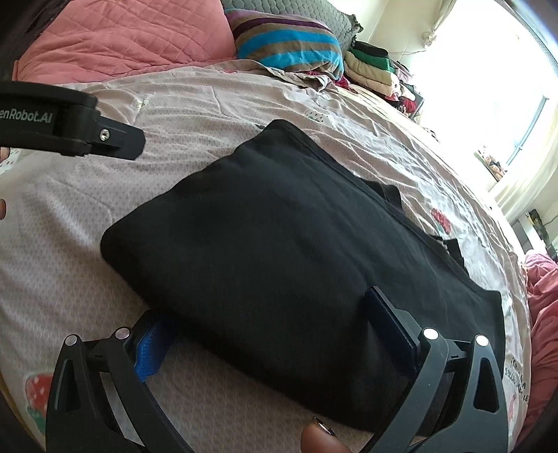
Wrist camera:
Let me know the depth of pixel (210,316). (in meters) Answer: 0.081 meters
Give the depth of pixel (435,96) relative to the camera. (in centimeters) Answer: 164.7 centimeters
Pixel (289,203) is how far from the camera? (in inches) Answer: 5.3 inches
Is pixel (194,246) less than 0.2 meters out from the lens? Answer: yes
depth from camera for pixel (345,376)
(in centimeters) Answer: 8.0 centimeters
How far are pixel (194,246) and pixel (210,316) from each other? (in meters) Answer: 0.035 meters
